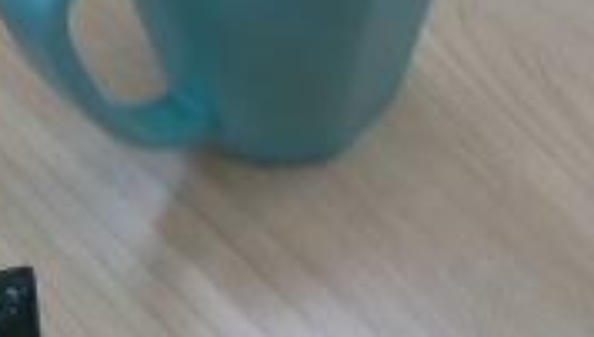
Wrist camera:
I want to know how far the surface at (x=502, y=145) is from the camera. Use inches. 8.6 in.
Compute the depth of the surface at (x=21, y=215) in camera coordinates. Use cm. 20.6 cm.
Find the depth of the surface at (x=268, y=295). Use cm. 19.1 cm.
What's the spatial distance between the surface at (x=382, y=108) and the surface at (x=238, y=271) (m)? 0.065 m.
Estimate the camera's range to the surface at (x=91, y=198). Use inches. 8.2 in.
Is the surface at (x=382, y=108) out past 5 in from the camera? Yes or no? Yes.
